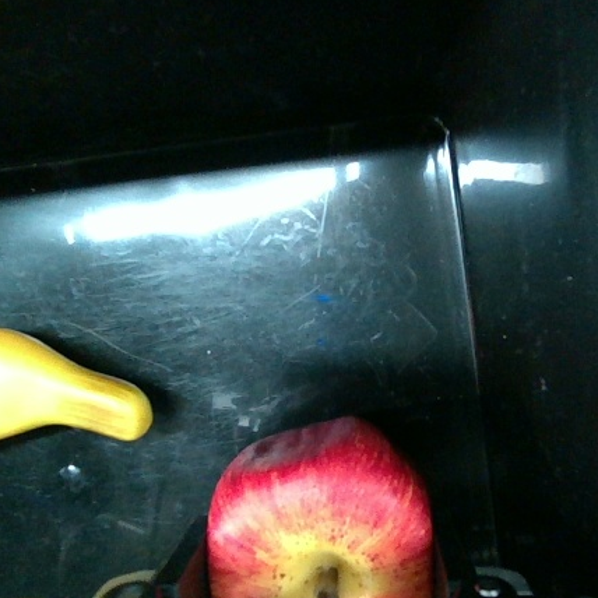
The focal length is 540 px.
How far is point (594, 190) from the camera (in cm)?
10.4
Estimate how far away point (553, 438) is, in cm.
13.9
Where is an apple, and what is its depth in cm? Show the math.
Position in the image: (319, 531)
Opposite edges: (207, 540), (432, 540)
Size in the image = 432 - 207 = 225 px
Actual size ≈ 5.7 cm
Depth = focal length × actual size / size in the image = 540 × 5.7 / 225 = 13.7 cm
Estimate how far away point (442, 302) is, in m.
0.192
